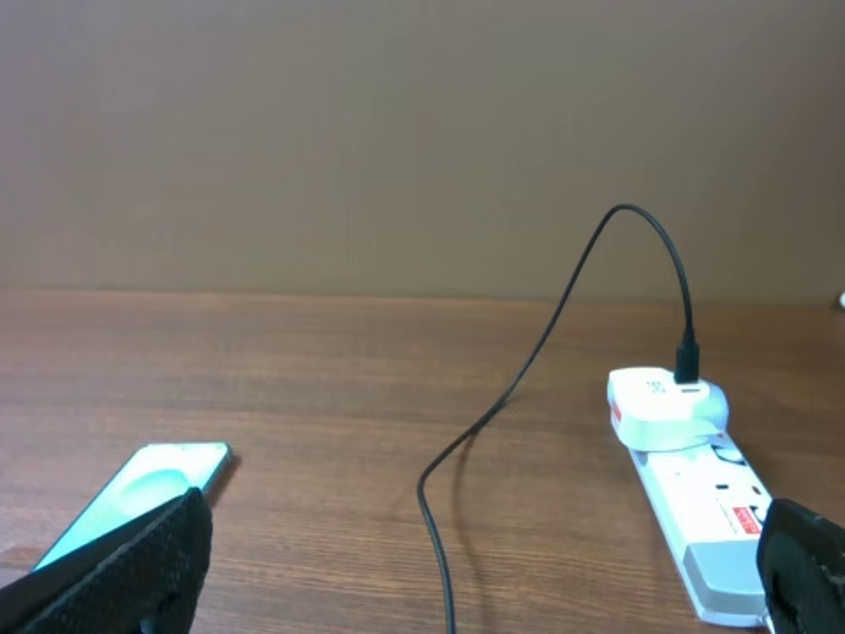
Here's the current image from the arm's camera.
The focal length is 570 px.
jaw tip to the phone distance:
361 mm
